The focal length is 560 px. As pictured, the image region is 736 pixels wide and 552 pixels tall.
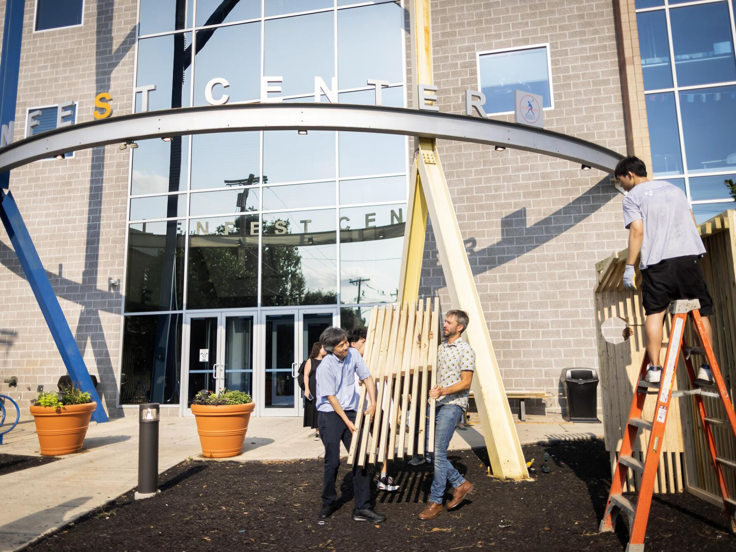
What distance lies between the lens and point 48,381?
1336 centimetres

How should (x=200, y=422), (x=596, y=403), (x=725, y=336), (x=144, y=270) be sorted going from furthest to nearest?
1. (x=144, y=270)
2. (x=596, y=403)
3. (x=200, y=422)
4. (x=725, y=336)

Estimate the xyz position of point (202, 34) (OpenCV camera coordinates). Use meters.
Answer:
(-4.26, -6.18, 14.31)

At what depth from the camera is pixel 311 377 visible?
8.62 m

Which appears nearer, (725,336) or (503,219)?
(725,336)

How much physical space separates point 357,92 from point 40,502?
10.5 meters

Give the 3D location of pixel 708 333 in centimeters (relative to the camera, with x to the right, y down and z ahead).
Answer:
(222, 38, 369)

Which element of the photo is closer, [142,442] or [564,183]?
[142,442]

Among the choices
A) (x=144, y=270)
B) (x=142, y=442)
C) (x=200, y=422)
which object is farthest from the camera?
(x=144, y=270)

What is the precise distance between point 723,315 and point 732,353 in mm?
308

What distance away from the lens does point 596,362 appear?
11.3 metres

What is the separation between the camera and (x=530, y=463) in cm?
644

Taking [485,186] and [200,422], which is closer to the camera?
[200,422]

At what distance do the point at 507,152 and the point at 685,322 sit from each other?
8221mm

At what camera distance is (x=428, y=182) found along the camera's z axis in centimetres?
765

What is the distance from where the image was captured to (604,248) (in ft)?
38.0

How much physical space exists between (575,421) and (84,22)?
15.4 meters

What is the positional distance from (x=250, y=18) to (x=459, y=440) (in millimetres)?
11464

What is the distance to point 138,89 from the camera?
10258 millimetres

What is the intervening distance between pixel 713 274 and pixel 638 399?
50.2 inches

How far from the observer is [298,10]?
13.9 meters

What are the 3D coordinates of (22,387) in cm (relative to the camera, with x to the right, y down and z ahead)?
(-839, 270, 1348)

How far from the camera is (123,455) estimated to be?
8.22 m
